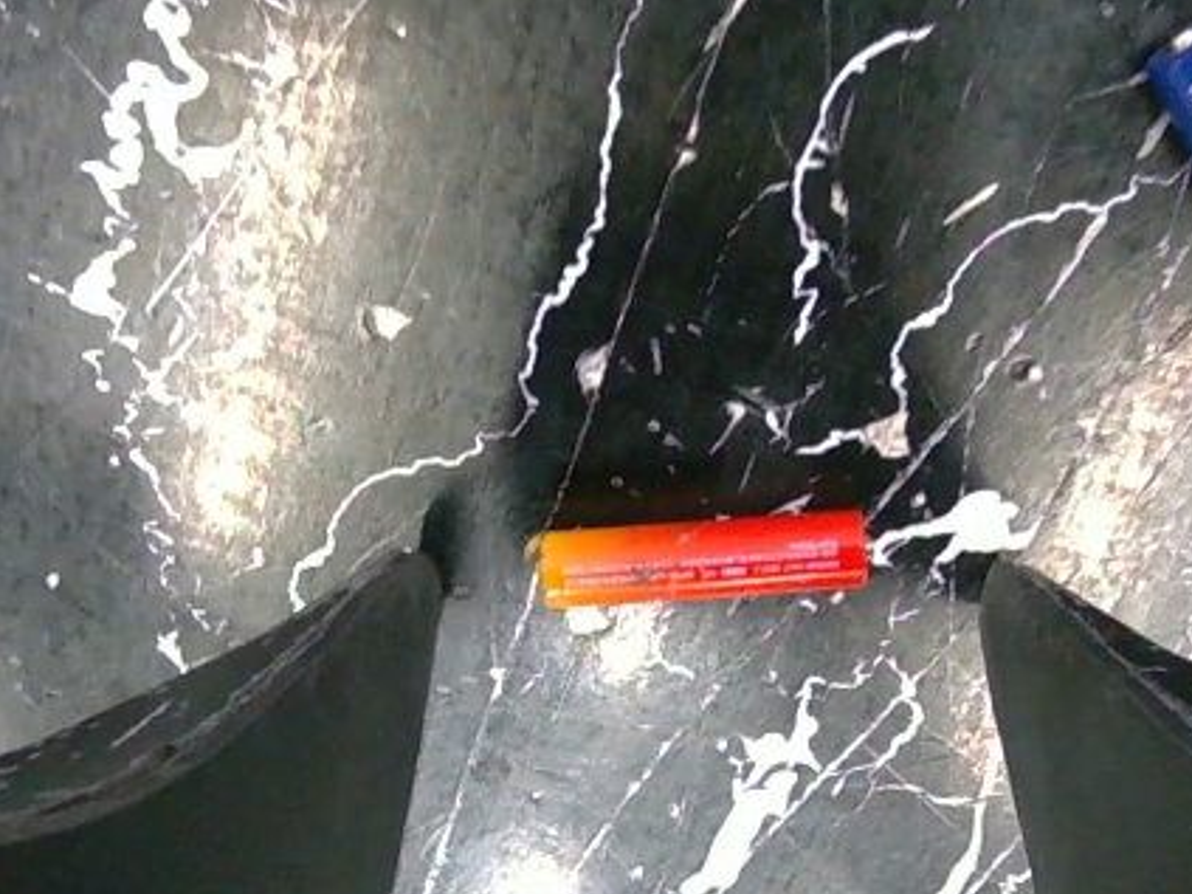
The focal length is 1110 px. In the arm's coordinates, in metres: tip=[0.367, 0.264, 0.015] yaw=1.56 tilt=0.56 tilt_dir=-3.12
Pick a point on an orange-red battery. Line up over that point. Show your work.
Orange-red battery: at (793, 554)
Going straight down, the gripper lands at: (713, 598)
Offset right in the image ≈ 0.010 m
Offset up in the image ≈ 0.008 m
Image right, in the arm's axes = (cos(yaw), sin(yaw)) = (cos(1.56), sin(1.56)) = (0.011, 1.000)
Image up, in the arm's axes = (-sin(yaw), cos(yaw)) = (-1.000, 0.011)
Move = offset right × image right + offset up × image up = 0.010 × (0.011, 1.000) + 0.008 × (-1.000, 0.011) = (-0.008, 0.010) m
Target = tip + move = (0.367, 0.264) + (-0.008, 0.010) = (0.359, 0.274) m
Distance to move = √((-0.008)² + 0.010²) = 0.013 m
Lined up already (within 0.02 m)? 0.013 < 0.02, so yes
